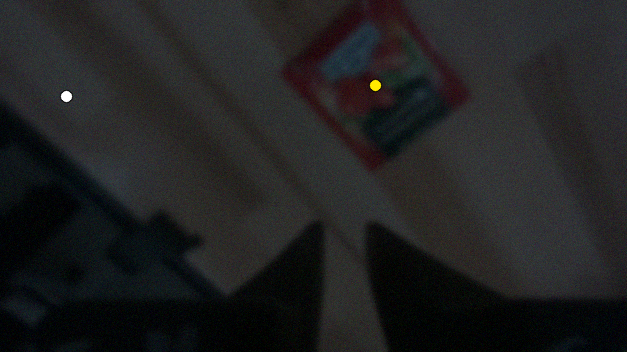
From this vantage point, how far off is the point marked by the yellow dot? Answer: 16.2 centimetres
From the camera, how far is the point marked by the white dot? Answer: 17.5 centimetres
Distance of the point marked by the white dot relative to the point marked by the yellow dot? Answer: 17.0 centimetres
